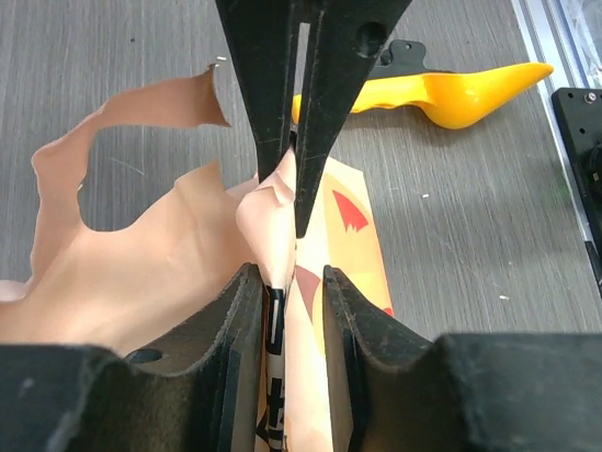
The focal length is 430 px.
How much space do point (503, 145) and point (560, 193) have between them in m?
0.069

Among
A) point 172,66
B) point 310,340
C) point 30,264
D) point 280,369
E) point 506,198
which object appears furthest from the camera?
point 506,198

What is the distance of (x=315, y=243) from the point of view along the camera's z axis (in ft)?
0.598

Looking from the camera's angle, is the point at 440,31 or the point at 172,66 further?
the point at 440,31

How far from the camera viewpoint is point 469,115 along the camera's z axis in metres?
0.356

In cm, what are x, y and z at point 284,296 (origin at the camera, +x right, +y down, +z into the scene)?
(-0.5, 2.1, 12.9)

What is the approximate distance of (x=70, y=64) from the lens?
1.094 feet

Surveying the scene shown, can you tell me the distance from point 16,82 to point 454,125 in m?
0.350

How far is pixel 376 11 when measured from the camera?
0.096 metres

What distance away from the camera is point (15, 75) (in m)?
0.321

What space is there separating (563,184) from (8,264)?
459mm

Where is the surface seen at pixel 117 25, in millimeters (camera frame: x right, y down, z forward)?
(-152, -166, 353)

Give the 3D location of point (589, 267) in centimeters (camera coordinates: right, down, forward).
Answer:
(25.6, 3.6, 37.7)

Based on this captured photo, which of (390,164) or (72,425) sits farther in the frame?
(390,164)

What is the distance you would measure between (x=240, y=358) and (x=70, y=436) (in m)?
0.054

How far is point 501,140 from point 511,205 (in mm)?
65

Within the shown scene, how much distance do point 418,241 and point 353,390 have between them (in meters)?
0.295

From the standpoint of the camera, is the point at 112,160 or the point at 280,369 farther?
the point at 112,160

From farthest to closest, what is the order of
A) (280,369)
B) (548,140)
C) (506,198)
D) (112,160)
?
(548,140), (506,198), (112,160), (280,369)

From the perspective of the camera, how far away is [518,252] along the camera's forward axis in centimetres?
36.6

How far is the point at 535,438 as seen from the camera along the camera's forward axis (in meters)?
0.030

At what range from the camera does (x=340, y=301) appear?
0.350ft

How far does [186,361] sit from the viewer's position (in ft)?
0.226
